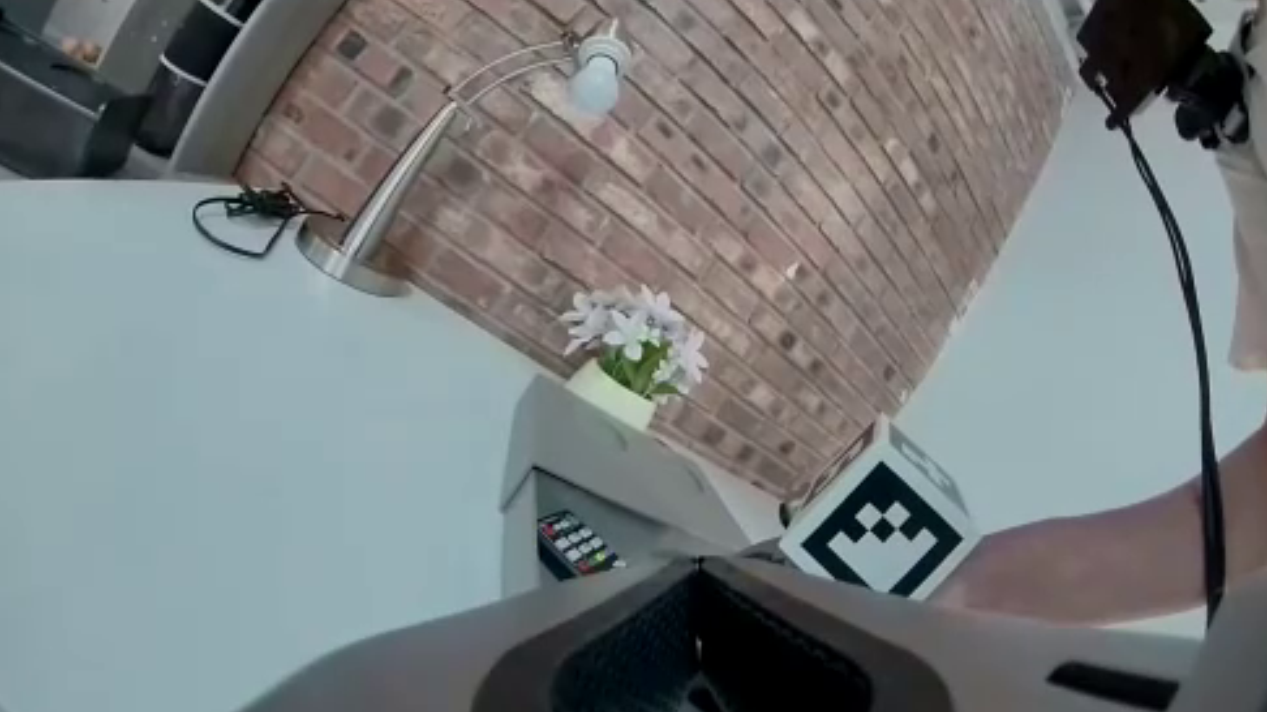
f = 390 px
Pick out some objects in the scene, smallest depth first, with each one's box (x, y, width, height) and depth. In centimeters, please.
black remote control: [537, 511, 89, 68], 23.4 cm
silver desk lamp: [297, 18, 334, 277], 36.9 cm
white flower pot: [566, 360, 91, 70], 49.2 cm

